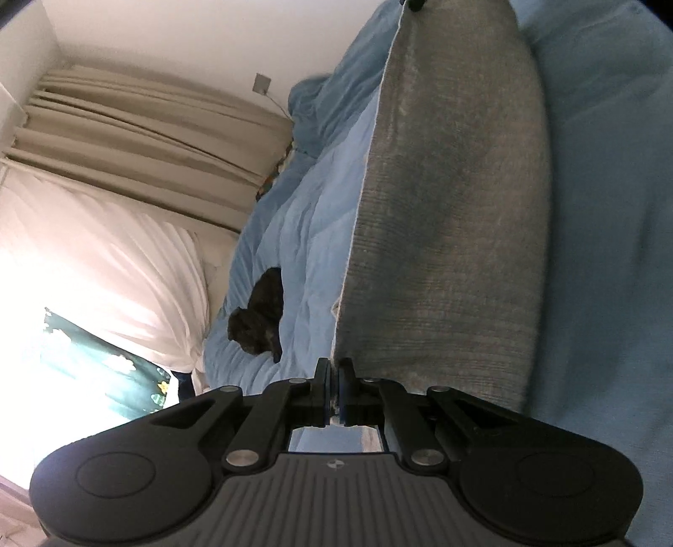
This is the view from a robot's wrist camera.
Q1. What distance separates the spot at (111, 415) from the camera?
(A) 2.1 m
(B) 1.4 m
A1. B

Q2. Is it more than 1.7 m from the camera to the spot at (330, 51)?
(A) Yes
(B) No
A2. B

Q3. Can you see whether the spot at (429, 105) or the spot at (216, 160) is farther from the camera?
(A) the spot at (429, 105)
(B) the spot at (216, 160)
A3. B

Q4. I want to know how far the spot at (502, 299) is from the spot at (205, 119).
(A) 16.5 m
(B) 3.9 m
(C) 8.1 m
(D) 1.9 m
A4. D

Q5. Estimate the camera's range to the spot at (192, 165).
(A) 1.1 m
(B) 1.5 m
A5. B

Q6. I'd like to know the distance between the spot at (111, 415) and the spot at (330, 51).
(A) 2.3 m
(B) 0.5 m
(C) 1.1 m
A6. A

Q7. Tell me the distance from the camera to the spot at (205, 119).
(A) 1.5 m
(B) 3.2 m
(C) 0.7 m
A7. A

